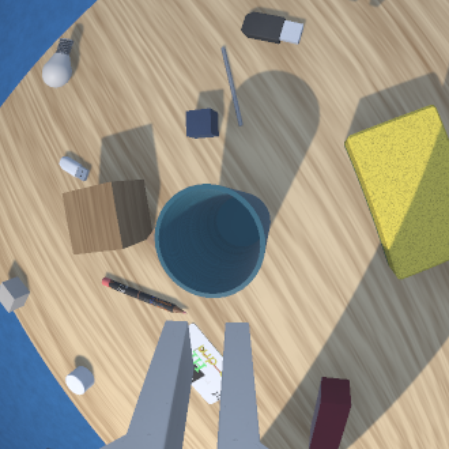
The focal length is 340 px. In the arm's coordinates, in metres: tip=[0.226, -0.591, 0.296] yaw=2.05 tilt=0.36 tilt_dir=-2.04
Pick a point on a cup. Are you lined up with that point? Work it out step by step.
Cup: at (212, 238)
Going straight down, the gripper lands at: (283, 230)
Offset right in the image ~ -0.056 m
Offset up in the image ~ -0.004 m
Image right, in the arm's axes = (cos(yaw), sin(yaw)) = (cos(2.05), sin(2.05)) = (-0.461, 0.887)
Image up, in the arm's axes = (-sin(yaw), cos(yaw)) = (-0.887, -0.461)
Move = offset right * image right + offset up * image up = -0.056 * (-0.461, 0.887) + (-0.004) * (-0.887, -0.461) = (0.029, -0.048) m
Goal = tip + move = (0.226, -0.591) + (0.029, -0.048) = (0.255, -0.639) m
Length of the move = sqrt(0.029**2 + (-0.048)**2) = 0.056 m
Lined up (within 0.02 m)? 0.056 >= 0.02, so no
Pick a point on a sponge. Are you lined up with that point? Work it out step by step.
Sponge: at (414, 191)
Going straight down, the gripper lands at: (283, 230)
Offset right in the image ~ 0.100 m
Offset up in the image ~ 0.040 m
Image right, in the arm's axes = (cos(yaw), sin(yaw)) = (cos(2.05), sin(2.05)) = (-0.461, 0.887)
Image up, in the arm's axes = (-sin(yaw), cos(yaw)) = (-0.887, -0.461)
Move = offset right * image right + offset up * image up = 0.100 * (-0.461, 0.887) + 0.040 * (-0.887, -0.461) = (-0.082, 0.070) m
Goal = tip + move = (0.226, -0.591) + (-0.082, 0.070) = (0.144, -0.521) m
Length of the move = sqrt((-0.082)**2 + 0.070**2) = 0.108 m
Lined up (within 0.02 m)? 0.108 >= 0.02, so no
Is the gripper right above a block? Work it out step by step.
Block: at (108, 217)
Going straight down, the gripper lands at: (283, 230)
Offset right in the image ~ -0.135 m
Offset up in the image ~ 0.016 m
Image right, in the arm's axes = (cos(yaw), sin(yaw)) = (cos(2.05), sin(2.05)) = (-0.461, 0.887)
Image up, in the arm's axes = (-sin(yaw), cos(yaw)) = (-0.887, -0.461)
Move = offset right * image right + offset up * image up = -0.135 * (-0.461, 0.887) + 0.016 * (-0.887, -0.461) = (0.048, -0.127) m
Goal = tip + move = (0.226, -0.591) + (0.048, -0.127) = (0.274, -0.718) m
Length of the move = sqrt(0.048**2 + (-0.127)**2) = 0.136 m
Lined up (within 0.02 m)? 0.136 >= 0.02, so no
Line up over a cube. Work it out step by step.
Cube: at (202, 123)
Going straight down, the gripper lands at: (283, 230)
Offset right in the image ~ -0.064 m
Offset up in the image ~ 0.091 m
Image right, in the arm's axes = (cos(yaw), sin(yaw)) = (cos(2.05), sin(2.05)) = (-0.461, 0.887)
Image up, in the arm's axes = (-sin(yaw), cos(yaw)) = (-0.887, -0.461)
Move = offset right * image right + offset up * image up = -0.064 * (-0.461, 0.887) + 0.091 * (-0.887, -0.461) = (-0.051, -0.099) m
Goal = tip + move = (0.226, -0.591) + (-0.051, -0.099) = (0.175, -0.690) m
Length of the move = sqrt((-0.051)**2 + (-0.099)**2) = 0.111 m
Lined up already (within 0.02 m)? 0.111 >= 0.02, so no
